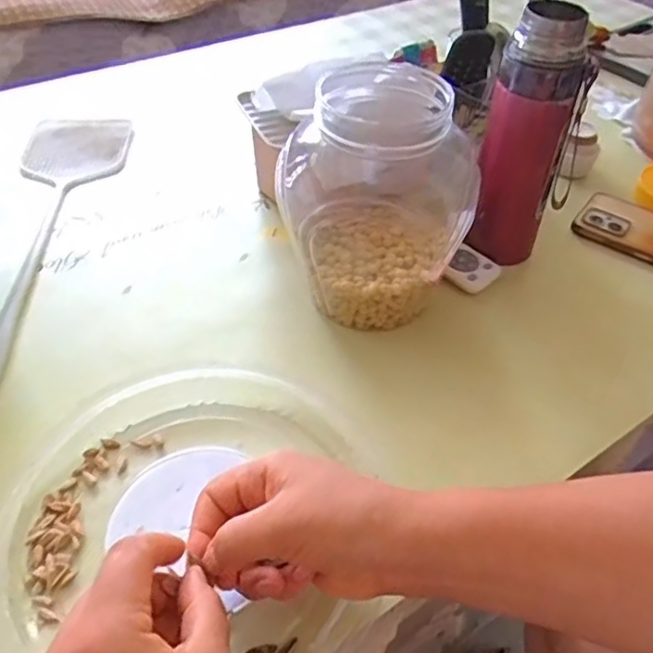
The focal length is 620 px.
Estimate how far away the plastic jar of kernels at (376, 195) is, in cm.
48.2
